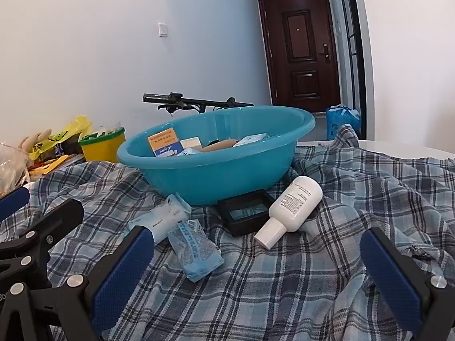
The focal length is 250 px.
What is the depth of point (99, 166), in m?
0.54
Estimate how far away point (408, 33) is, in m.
1.18
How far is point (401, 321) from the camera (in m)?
0.06
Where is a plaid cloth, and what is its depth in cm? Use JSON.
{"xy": [292, 326], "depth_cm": 15.0}
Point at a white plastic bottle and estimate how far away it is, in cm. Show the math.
Pixel: (290, 210)
Endpoints: (262, 245), (314, 180)
Size in pixels = sqrt((314 - 262)**2 + (245 - 180)**2) = 83 px
Physical size ~ 9.0 cm
Depth = focal length * physical size / size in pixels = 250 * 9.0 / 83 = 27.1 cm
